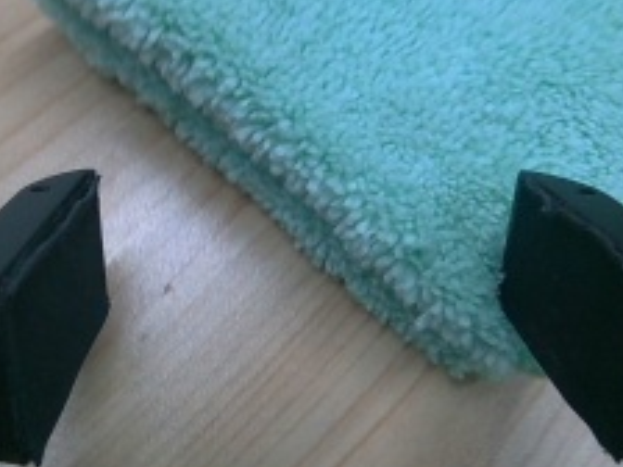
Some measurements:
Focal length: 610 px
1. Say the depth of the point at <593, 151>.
About 11.5 centimetres
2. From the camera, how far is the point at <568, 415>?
About 12.0 centimetres
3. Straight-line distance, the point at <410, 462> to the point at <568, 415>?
About 3.3 centimetres
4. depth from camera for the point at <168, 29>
About 10.9 centimetres
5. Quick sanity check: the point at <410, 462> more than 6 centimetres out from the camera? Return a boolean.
True
